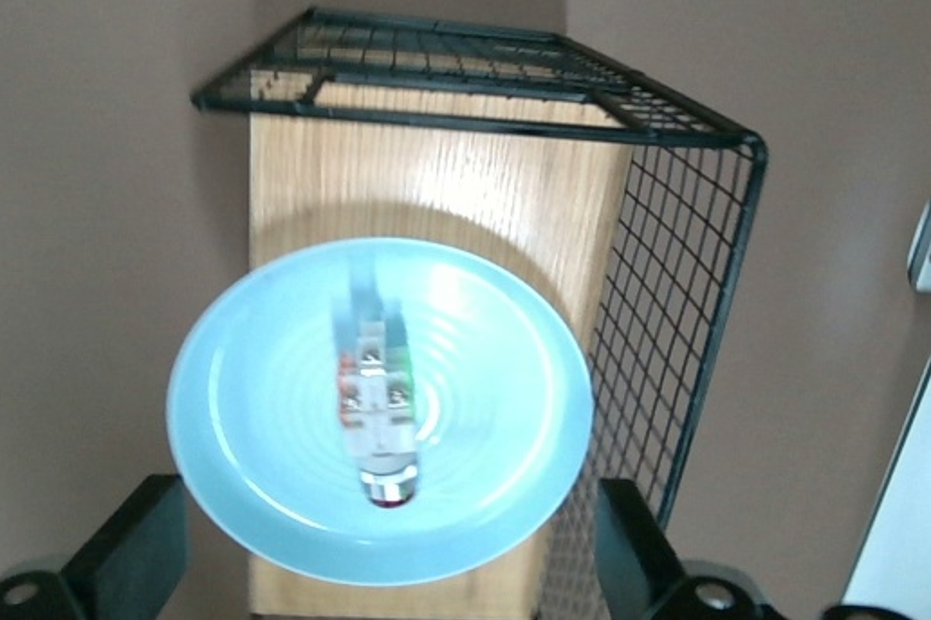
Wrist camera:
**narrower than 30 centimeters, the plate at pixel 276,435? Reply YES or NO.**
YES.

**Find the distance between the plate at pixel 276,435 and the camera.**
32.6 centimeters.

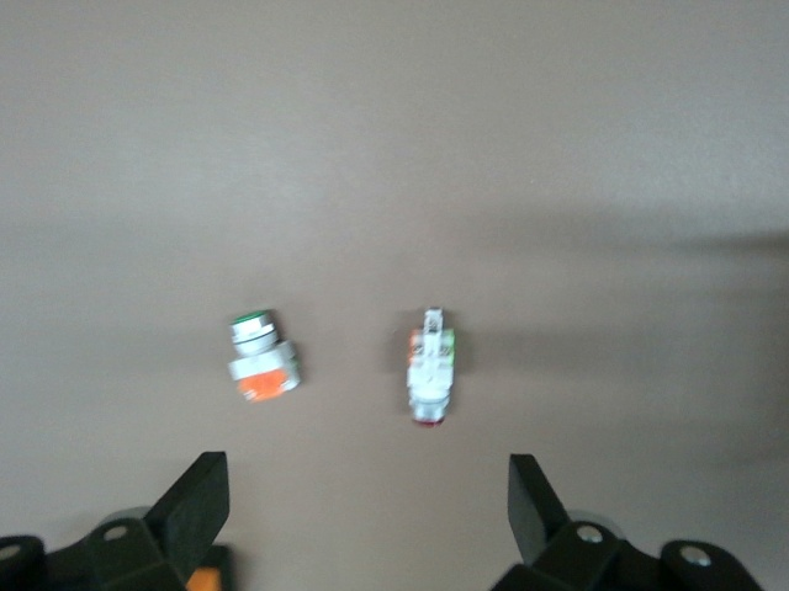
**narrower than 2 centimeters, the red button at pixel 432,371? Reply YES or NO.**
NO.

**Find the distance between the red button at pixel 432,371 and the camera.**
33.1 centimeters.

